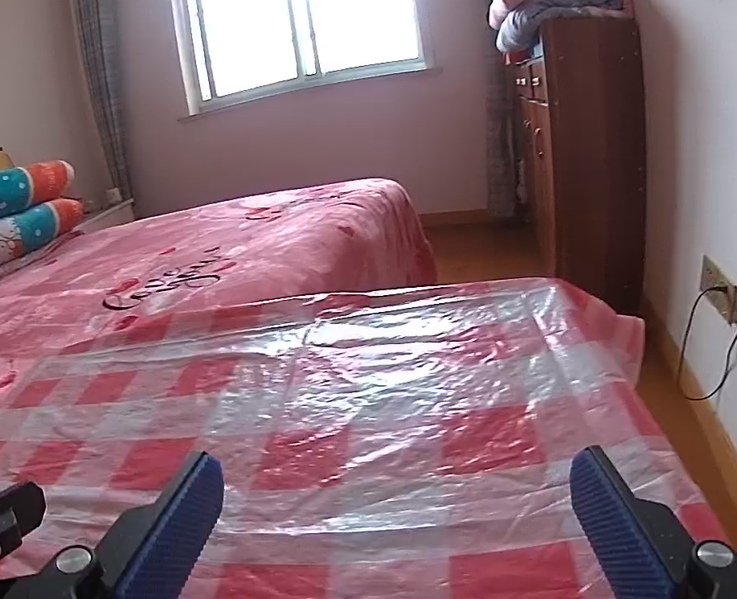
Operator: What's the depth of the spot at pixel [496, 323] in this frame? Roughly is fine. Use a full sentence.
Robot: The camera's distance to the spot at pixel [496, 323] comes out to 0.4 metres.
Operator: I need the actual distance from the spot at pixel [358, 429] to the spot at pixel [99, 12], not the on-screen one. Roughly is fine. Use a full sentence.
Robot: The real-world distance between the spot at pixel [358, 429] and the spot at pixel [99, 12] is approximately 3.3 metres.
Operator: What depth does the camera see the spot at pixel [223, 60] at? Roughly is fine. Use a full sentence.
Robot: Along the camera's viewing axis, the spot at pixel [223, 60] is 2.6 metres out.
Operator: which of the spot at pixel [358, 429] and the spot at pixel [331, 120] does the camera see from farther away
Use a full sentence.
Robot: Of the spot at pixel [358, 429] and the spot at pixel [331, 120], the one with the larger depth is the spot at pixel [331, 120].
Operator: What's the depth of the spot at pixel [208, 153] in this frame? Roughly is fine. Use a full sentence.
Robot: The range from the camera to the spot at pixel [208, 153] is 2.8 metres.
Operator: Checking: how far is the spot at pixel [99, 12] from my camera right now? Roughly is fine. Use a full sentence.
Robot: In this image, the depth of the spot at pixel [99, 12] is roughly 2.4 metres.
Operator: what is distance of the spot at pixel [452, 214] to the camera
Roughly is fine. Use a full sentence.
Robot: The spot at pixel [452, 214] is at a depth of 2.6 metres.
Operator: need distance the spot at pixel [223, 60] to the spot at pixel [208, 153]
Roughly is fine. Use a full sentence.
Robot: As the crow flies, the spot at pixel [223, 60] to the spot at pixel [208, 153] is 0.6 metres.
